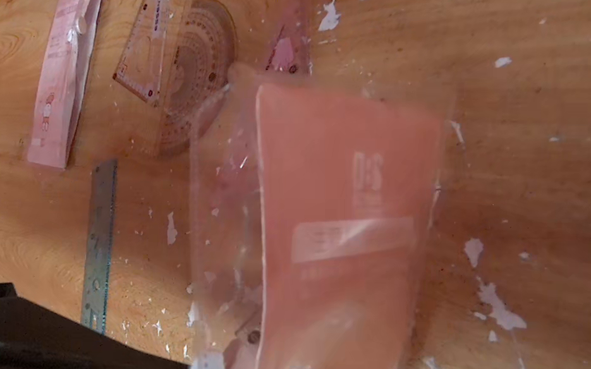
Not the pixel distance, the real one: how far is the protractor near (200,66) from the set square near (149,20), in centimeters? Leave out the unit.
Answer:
7.5
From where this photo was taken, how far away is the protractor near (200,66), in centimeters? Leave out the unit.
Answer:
27.5
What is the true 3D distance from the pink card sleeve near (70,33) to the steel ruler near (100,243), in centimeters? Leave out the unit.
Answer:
18.3
